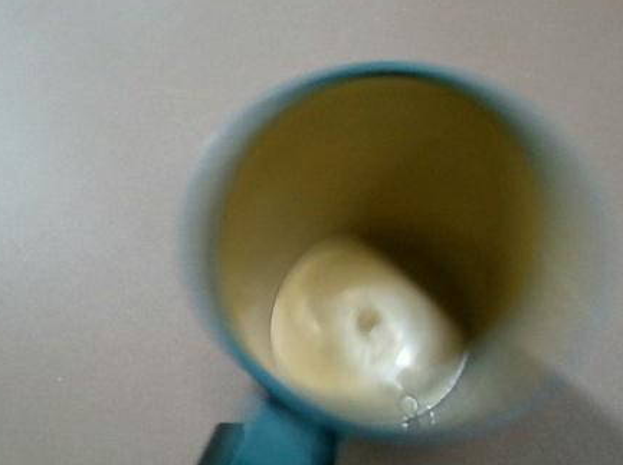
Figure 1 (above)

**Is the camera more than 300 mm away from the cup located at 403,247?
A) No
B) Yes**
A

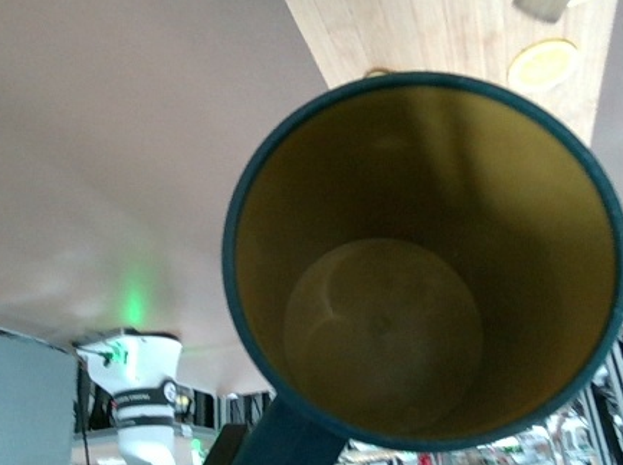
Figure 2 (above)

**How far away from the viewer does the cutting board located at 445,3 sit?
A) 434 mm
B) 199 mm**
A

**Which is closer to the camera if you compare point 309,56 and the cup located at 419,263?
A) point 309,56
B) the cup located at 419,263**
B

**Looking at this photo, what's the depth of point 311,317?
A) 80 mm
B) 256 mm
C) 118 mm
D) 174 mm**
D

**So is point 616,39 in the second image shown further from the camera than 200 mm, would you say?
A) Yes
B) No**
A

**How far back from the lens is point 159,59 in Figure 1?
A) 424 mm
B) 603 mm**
A

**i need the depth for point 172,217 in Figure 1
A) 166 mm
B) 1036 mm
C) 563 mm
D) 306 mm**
D

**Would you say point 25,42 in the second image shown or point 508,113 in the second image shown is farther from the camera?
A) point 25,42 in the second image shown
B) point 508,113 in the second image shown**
A

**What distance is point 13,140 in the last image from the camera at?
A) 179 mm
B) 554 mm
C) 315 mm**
B

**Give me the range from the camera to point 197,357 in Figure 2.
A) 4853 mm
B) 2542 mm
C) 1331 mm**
C

